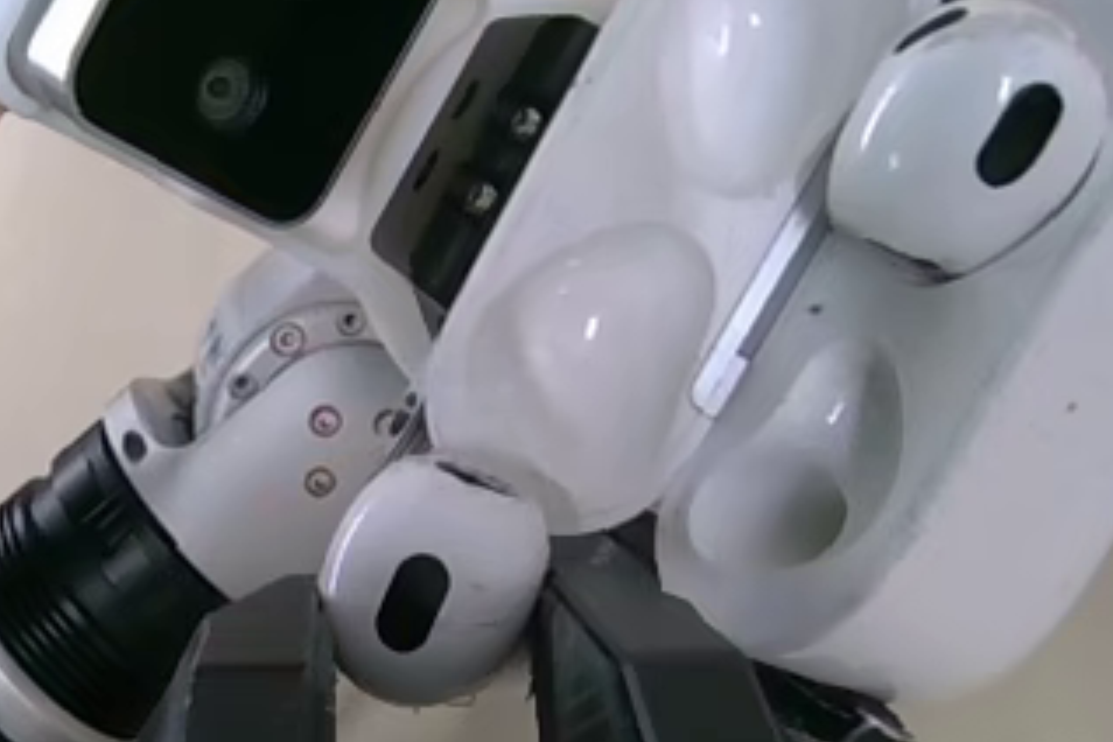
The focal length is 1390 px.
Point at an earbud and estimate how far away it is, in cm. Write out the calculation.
Position in the image: (978, 127)
Opposite edges: (868, 82), (1080, 188)
Apparent size = sqrt((1080 - 868)**2 + (188 - 82)**2) = 237 px
True size ~ 1.7 cm
Depth = focal length * true size / apparent size = 1390 * 1.7 / 237 = 10.0 cm
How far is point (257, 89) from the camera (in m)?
0.16
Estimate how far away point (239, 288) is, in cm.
25.7
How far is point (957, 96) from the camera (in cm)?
9.6
